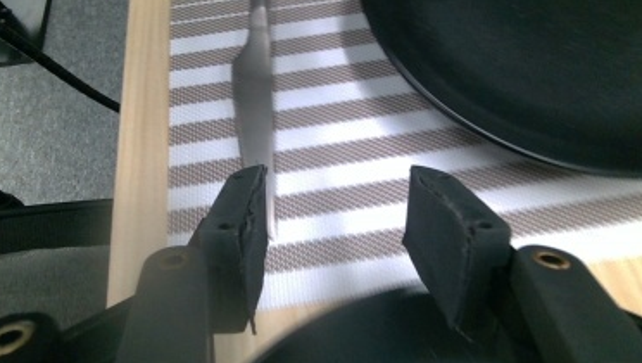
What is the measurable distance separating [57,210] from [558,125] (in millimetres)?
386

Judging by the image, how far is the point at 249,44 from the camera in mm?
201

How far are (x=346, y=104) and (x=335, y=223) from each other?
62 mm

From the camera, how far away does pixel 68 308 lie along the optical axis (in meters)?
0.224

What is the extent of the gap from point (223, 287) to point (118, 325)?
0.063ft

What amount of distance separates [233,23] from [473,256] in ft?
0.623

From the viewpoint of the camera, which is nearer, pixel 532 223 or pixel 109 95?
pixel 532 223

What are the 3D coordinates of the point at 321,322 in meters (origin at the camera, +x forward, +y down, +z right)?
(0.120, 0.045, 0.000)

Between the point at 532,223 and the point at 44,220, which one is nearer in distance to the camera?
the point at 532,223

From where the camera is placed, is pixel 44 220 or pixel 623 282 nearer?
pixel 623 282

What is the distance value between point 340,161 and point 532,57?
0.110m

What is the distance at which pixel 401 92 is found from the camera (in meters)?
0.192

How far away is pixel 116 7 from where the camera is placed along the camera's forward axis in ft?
3.474

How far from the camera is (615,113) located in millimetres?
175

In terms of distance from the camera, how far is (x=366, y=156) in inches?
7.07

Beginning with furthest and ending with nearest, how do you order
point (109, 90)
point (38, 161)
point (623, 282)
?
point (109, 90)
point (38, 161)
point (623, 282)

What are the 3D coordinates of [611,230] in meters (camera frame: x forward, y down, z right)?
(0.166, 0.021, 0.125)

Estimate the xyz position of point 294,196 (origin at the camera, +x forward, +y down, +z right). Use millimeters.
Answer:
(173, 7, -12)

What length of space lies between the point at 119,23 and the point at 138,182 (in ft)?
3.580

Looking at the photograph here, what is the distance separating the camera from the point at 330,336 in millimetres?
121

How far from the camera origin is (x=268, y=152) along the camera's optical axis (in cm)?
17.9

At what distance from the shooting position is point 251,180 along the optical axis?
9.2cm

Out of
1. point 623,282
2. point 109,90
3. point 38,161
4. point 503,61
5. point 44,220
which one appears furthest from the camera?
point 109,90
